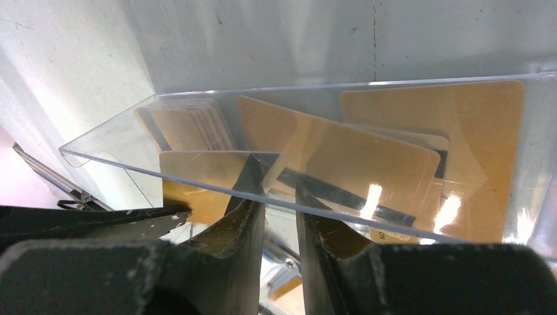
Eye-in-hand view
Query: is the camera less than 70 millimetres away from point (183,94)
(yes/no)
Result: no
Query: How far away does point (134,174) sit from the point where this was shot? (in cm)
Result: Somewhere near 30.3 centimetres.
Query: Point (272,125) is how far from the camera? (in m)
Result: Around 0.133 metres.
